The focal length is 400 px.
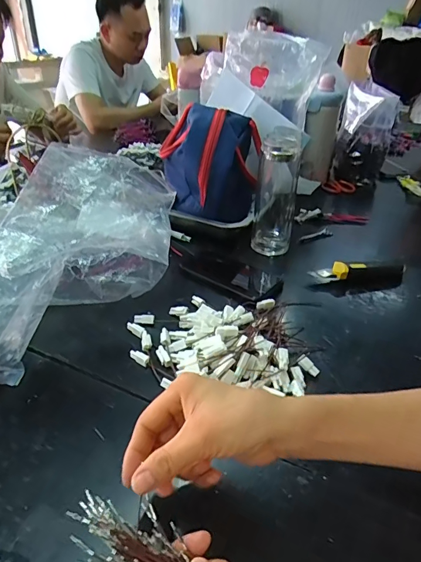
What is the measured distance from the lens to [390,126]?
3.198 feet

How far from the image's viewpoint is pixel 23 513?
31.5 centimetres

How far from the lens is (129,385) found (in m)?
0.426

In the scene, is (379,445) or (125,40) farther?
(125,40)

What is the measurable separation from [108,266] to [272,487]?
0.327 m

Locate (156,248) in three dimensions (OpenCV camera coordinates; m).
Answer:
(-0.075, -0.045, 0.560)

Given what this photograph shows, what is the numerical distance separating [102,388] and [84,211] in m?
0.297

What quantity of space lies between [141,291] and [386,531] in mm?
385

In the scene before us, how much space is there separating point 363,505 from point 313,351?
0.186m

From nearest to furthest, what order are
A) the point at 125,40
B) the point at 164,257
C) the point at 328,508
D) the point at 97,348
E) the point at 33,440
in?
1. the point at 328,508
2. the point at 33,440
3. the point at 97,348
4. the point at 164,257
5. the point at 125,40

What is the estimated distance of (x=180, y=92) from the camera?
1.184 metres

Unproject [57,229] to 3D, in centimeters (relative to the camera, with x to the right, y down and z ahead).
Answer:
(-23.1, -7.8, 60.8)

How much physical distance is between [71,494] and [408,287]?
0.522m

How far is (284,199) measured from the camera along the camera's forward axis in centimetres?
78.9

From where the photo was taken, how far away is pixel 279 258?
2.273 ft

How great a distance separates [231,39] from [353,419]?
83.5 cm

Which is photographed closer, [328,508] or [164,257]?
[328,508]

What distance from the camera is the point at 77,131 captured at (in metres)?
1.101

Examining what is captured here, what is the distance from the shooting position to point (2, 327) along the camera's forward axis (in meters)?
0.497

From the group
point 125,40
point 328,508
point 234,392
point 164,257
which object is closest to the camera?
point 234,392

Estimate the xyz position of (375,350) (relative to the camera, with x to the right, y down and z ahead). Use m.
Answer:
(0.200, 0.084, 0.488)

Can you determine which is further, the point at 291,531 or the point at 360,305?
the point at 360,305

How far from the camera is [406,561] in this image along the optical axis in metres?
0.292
